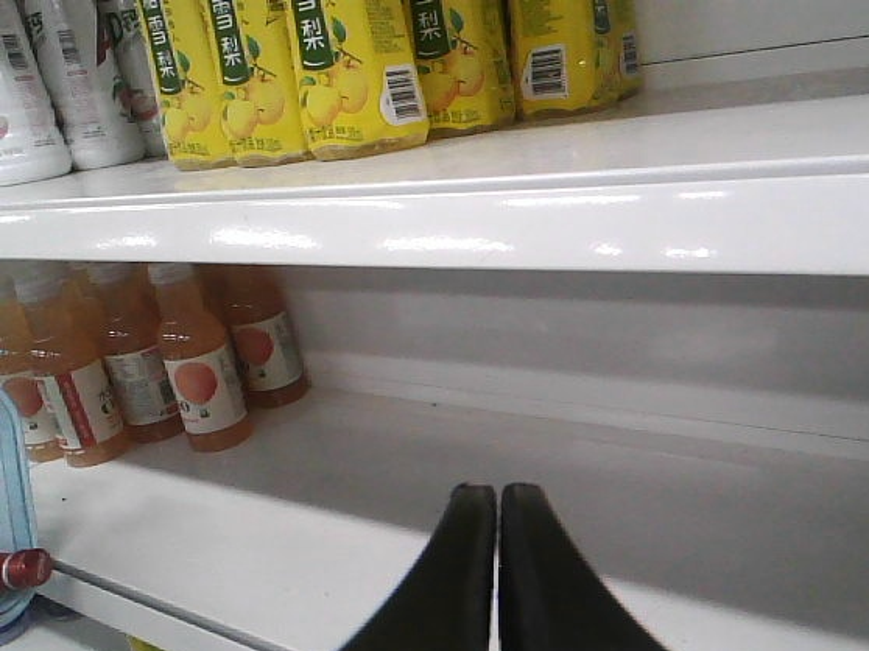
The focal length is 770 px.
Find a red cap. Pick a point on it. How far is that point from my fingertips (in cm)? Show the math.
Where the fingertips would meet: pixel (496, 538), depth ≈ 12.0 cm
Red cap: pixel (25, 569), depth ≈ 59.2 cm
Forward = object depth - fingertip depth = 59.2 - 12.0 = 47.2 cm
Right of the fingertips ≈ -35.9 cm
Down from the fingertips ≈ 14.1 cm
Distance = √(forward² + right² + down²) = √(47.2² + (-35.9)² + 14.1²) = 61.0 cm
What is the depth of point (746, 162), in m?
0.239
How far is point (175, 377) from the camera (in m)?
0.772
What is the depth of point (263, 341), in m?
0.832
